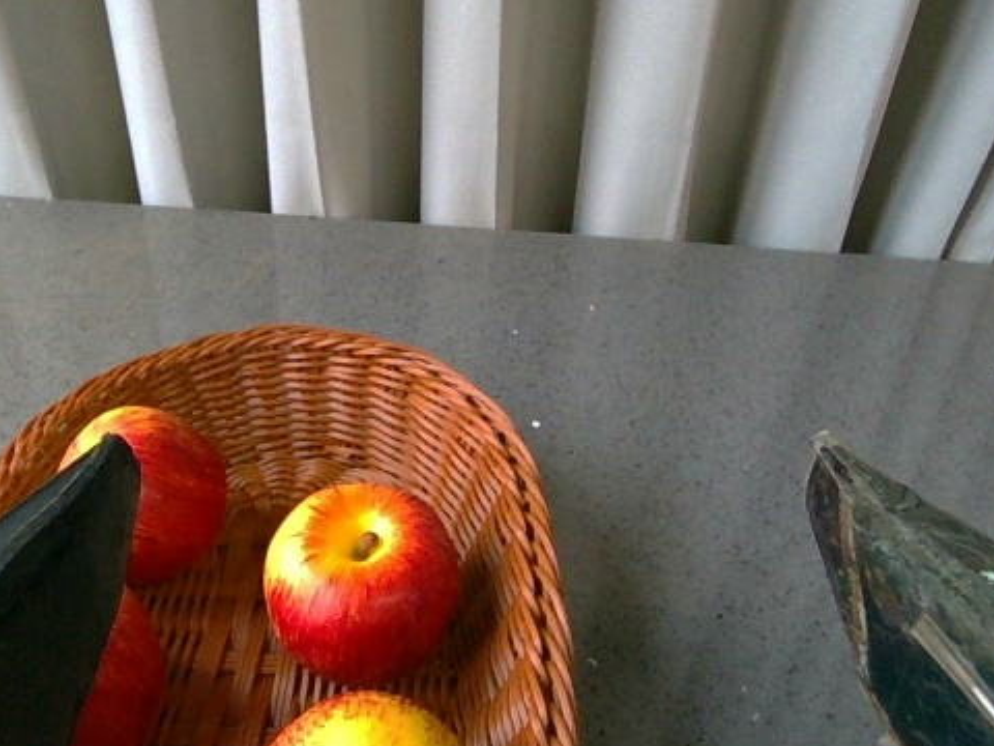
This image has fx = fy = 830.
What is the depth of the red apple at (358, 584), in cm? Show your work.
Real span ≈ 7.1 cm
Edge pixels: (264, 584), (458, 584)
Apparent span = 458 - 264 = 194 px
Depth = focal length * real span / apparent span = 830 * 7.1 / 194 = 30.4 cm
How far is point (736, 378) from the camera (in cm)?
51.6
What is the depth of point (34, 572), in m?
0.075
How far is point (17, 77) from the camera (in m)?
0.681
